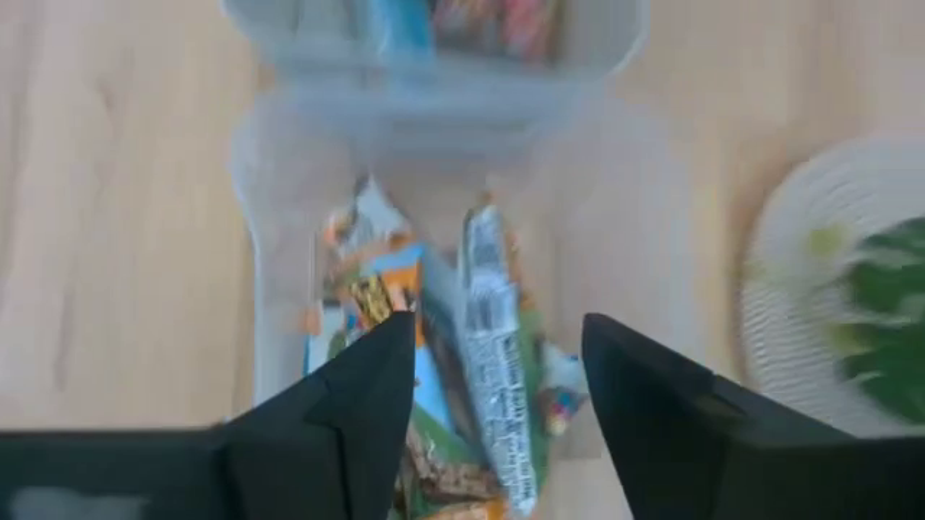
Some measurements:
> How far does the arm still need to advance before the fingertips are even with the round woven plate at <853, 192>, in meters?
About 0.136m, forward only.
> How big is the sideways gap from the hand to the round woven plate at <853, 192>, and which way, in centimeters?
Approximately 18.5cm right.
